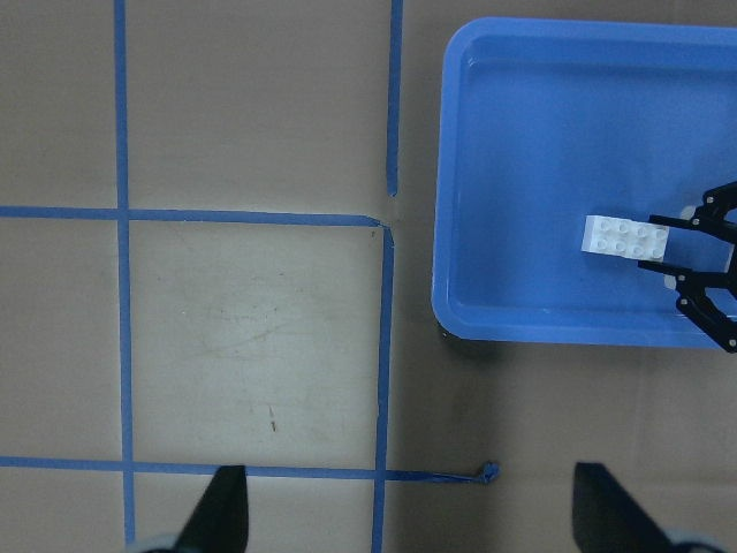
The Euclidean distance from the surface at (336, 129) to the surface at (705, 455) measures 45.9 cm.
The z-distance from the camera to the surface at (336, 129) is 47.1 cm.
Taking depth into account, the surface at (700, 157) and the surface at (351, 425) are 39.7 cm apart.
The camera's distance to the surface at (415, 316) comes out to 49.0 cm.
